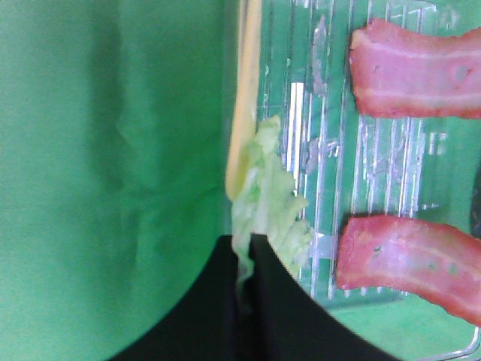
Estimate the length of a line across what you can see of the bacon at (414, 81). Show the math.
Real size ≈ 4.4 cm
Opposite edges: (414, 33), (414, 116)
Size in pixels = 116 - 33 = 83 px
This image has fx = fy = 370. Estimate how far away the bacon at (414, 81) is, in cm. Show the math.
Depth = focal length × real size / size in pixels = 370 × 4.4 / 83 = 19.6 cm
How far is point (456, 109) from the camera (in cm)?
19.0
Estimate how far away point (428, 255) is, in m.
0.207
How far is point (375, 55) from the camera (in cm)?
19.4
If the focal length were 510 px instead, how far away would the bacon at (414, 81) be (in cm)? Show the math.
Depth = focal length × real size / size in pixels = 510 × 4.4 / 83 = 27.0 cm
